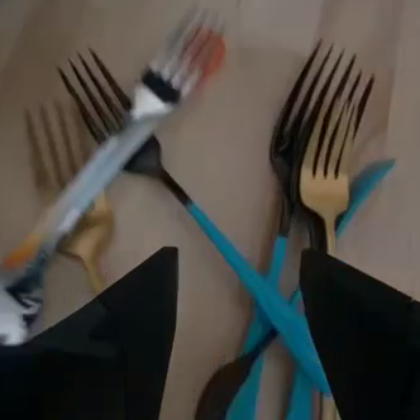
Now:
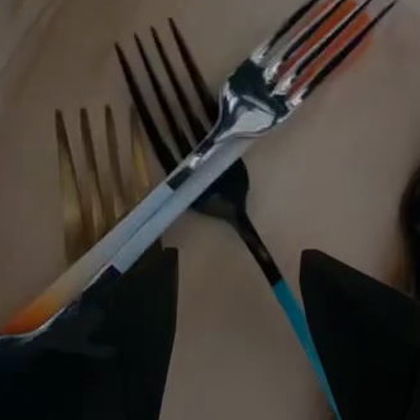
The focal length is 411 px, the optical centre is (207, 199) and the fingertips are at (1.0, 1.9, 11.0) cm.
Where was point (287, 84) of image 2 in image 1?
[174, 79]
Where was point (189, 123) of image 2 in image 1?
[112, 113]
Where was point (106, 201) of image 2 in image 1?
[63, 164]
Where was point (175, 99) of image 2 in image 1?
[101, 99]
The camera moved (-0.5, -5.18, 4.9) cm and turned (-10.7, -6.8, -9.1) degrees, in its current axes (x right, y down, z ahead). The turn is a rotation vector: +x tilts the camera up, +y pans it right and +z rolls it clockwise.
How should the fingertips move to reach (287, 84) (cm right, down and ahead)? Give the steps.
Same point in image 1: (174, 79)
Lens distortion: small
With the camera's turn undone = (174, 79) rotated by (10.7, 6.8, 9.1) degrees = (249, -10)
Shift in y = -10 - 84 = -94 px
Pixels from centre = -10 - 199 = -209 px
Depth = (focal length × move down - pixels from centre × move ahead) / shift = (411 × (-5.18) - (-209) × 4.9) / (-94) = (-2128.98 - (-1024.1)) / (-94) = -1104.88 / (-94) = 11.8 cm
Right of the camera = (x - centre x) × depth / focal length = (287 - 207) × 11.8 / 411 = 2.3 cm
Down from the camera = (y - centre y) × depth / focal length = (84 - 199) × 11.8 / 411 = -3.3 cm
From the fingertips = (right, down, depth) - fingertips = (2.3, -3.3, 11.8) - (1.0, 1.9, 11.0) = (1.3, -5.2, 0.8) cm
Between the fingers? no
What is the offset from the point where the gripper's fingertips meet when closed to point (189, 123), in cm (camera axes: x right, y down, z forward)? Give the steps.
Same point in image 1: (112, 113)
Lens distortion: small
With the camera's turn undone = (112, 113) rotated by (10.7, 6.8, 9.1) degrees = (180, 20)
Shift in y = 20 - 123 = -103 px
Pixels from centre = 20 - 199 = -179 px
Depth = (focal length × move down - pixels from centre × move ahead) / shift = (411 × (-5.18) - (-179) × 4.9) / (-103) = (-2128.98 - (-877.1)) / (-103) = -1251.88 / (-103) = 12.2 cm
Right of the camera = (x - centre x) × depth / focal length = (189 - 207) × 12.2 / 411 = -0.5 cm
Down from the camera = (y - centre y) × depth / focal length = (123 - 199) × 12.2 / 411 = -2.3 cm
From the fingertips = (right, down, depth) - fingertips = (-0.5, -2.3, 12.2) - (1.0, 1.9, 11.0) = (-1.5, -4.2, 1.2) cm
Between the fingers? no
